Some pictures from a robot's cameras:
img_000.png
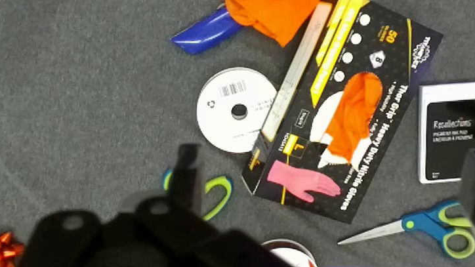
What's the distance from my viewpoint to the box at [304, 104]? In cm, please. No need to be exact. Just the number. 51
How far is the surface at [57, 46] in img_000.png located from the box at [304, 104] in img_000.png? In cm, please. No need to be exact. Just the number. 29
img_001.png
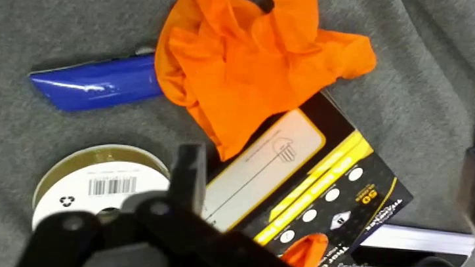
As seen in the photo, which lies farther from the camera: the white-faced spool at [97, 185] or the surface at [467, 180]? white-faced spool at [97, 185]
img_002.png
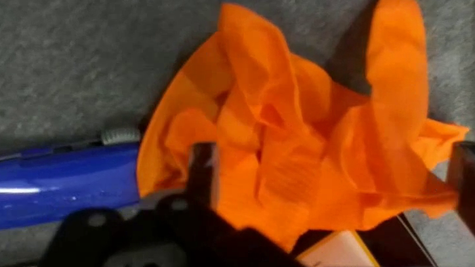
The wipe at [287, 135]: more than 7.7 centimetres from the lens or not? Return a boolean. True
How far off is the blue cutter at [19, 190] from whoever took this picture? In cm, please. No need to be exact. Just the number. 15
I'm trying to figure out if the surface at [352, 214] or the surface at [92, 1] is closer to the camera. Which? surface at [92, 1]
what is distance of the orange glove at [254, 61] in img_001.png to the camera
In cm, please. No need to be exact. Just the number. 31
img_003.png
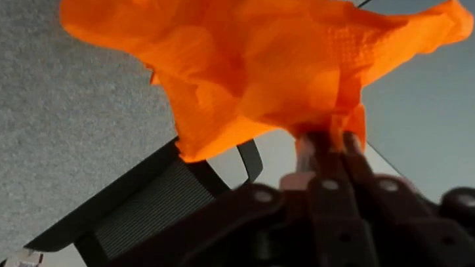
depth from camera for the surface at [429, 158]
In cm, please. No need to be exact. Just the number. 191
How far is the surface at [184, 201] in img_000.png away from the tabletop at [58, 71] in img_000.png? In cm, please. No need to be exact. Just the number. 50
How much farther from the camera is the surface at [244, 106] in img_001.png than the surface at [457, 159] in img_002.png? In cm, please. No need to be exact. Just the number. 17
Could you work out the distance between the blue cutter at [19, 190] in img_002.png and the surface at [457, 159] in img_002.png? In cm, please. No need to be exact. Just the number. 14
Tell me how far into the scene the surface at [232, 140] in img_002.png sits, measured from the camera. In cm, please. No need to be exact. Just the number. 16
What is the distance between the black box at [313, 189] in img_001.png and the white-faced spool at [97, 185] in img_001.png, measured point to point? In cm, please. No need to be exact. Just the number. 14
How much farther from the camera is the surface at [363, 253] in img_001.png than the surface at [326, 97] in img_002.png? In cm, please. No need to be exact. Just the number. 32
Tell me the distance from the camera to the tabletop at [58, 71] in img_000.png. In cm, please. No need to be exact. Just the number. 57
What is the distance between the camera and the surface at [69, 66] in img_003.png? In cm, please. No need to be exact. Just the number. 39
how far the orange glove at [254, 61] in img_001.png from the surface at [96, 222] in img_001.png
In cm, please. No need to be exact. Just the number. 21
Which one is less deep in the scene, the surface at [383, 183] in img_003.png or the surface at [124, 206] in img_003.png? surface at [383, 183] in img_003.png
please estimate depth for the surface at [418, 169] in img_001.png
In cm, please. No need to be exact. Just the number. 47
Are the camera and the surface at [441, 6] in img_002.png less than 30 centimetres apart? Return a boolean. True
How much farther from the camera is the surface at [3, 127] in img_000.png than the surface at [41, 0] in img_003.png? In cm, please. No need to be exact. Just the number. 25
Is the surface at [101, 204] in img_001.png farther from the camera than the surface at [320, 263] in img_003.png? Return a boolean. True
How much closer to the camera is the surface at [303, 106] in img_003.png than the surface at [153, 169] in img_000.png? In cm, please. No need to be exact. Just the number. 44
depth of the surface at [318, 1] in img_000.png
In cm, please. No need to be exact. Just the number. 53
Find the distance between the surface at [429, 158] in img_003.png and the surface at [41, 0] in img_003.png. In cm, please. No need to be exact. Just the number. 182
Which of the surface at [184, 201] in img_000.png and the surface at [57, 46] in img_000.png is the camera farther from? surface at [57, 46] in img_000.png
